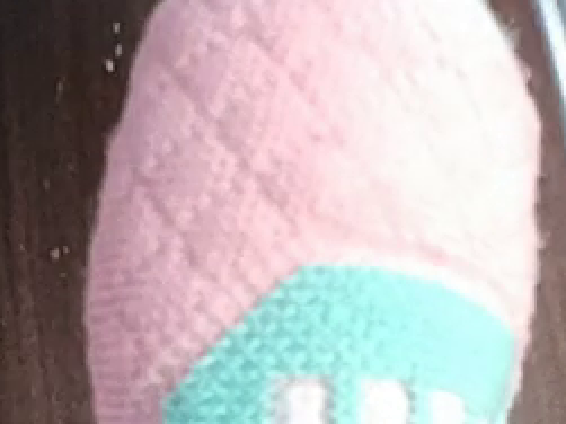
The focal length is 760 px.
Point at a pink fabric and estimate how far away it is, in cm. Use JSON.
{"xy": [343, 120], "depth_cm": 6.9}
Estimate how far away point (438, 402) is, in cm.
6.1
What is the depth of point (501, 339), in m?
0.069
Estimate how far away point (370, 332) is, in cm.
6.1
